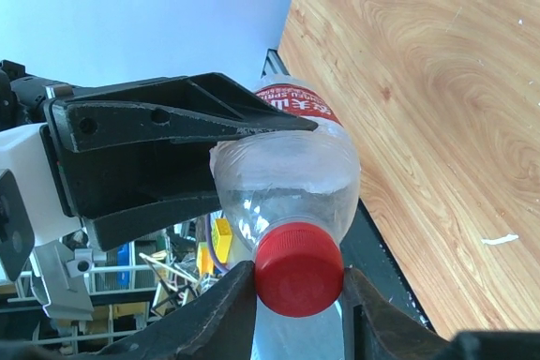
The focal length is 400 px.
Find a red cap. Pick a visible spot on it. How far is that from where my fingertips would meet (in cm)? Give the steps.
Where the fingertips would meet: at (299, 271), depth ~ 14.9 cm
Red cap: at (298, 272), depth ~ 13.2 cm
Ahead = object depth - fingertip depth = 13.2 - 14.9 = -1.7 cm
Right of the fingertips ~ 0.0 cm
Down from the fingertips ~ -0.2 cm
Distance = sqrt(ahead**2 + right**2 + down**2) = sqrt((-1.7)**2 + 0.0**2 + (-0.2)**2) = 1.7 cm
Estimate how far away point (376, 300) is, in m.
0.105
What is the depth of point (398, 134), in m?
0.418
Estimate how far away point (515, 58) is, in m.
0.295
